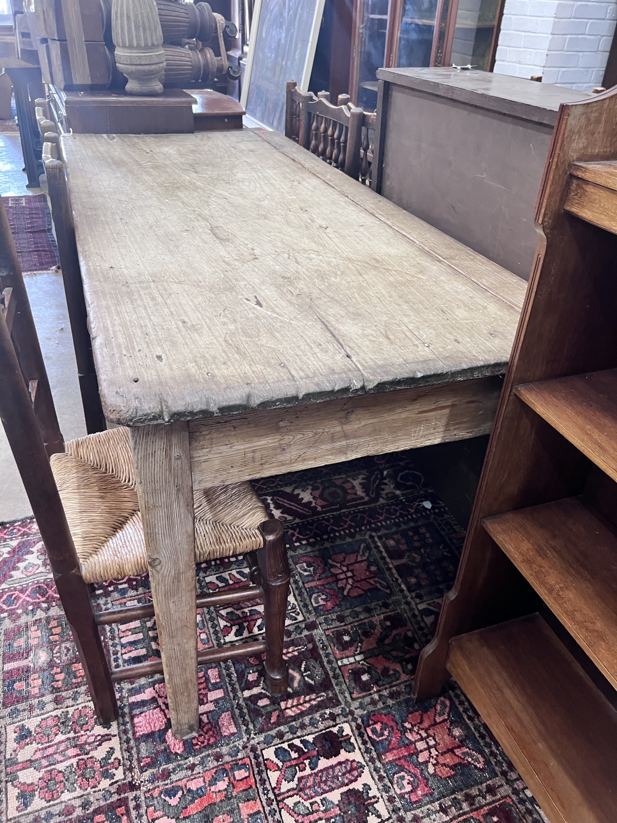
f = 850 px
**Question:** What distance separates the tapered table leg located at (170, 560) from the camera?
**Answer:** 1.59 meters

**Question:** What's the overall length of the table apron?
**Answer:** 0.58 meters

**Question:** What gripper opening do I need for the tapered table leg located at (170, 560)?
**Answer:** 0.08 meters

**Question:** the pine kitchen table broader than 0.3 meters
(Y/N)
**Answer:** Y

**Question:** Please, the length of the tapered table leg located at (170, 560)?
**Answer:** 0.58 meters

